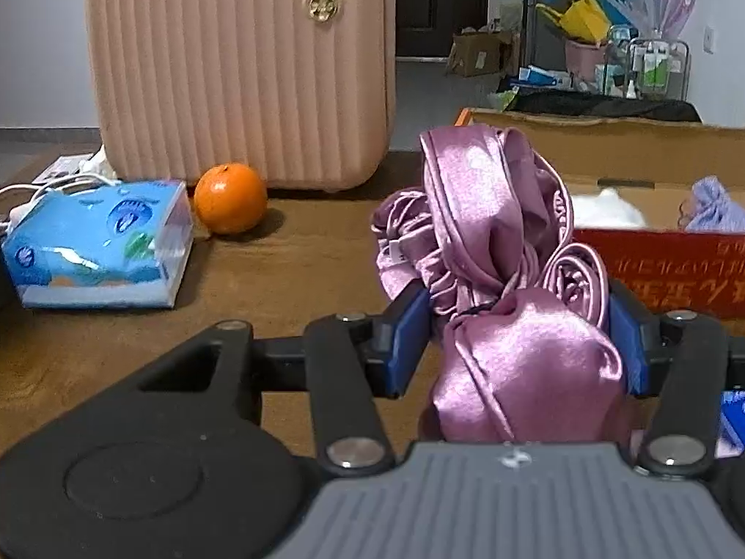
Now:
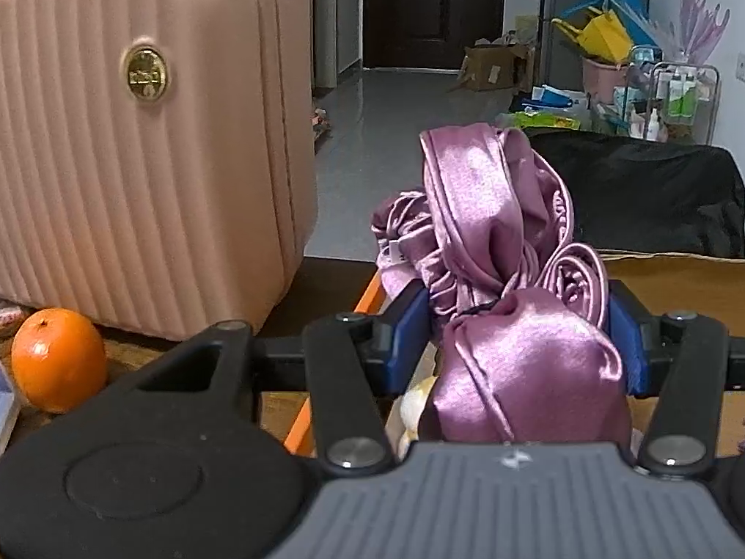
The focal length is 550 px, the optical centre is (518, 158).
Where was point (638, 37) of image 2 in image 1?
[615, 18]
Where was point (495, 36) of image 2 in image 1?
[480, 24]
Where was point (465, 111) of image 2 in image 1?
[456, 93]
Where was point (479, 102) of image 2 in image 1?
[468, 86]
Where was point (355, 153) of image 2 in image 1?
hidden
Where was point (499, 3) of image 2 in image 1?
out of view
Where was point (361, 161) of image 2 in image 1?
hidden
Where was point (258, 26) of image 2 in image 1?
out of view
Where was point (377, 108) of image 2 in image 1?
hidden
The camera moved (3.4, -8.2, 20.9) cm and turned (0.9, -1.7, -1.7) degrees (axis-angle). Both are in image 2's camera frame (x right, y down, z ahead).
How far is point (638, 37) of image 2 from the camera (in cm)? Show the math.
In image 1: (615, 18)
Lens distortion: small
Without the rotation = (615, 18) rotated by (-0.9, 1.7, 1.7) degrees = (636, 30)
Disparity in y = 30 - 37 = -7 px, too small to triangulate
Depth by eye ≈ 235.4 cm
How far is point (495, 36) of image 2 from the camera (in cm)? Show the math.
In image 1: (480, 24)
Lens distortion: small
Without the rotation = (480, 24) rotated by (-0.9, 1.7, 1.7) degrees = (500, 32)
Disparity in x = 500 - 495 = 5 px, too small to triangulate
Depth by eye ≈ 461.4 cm
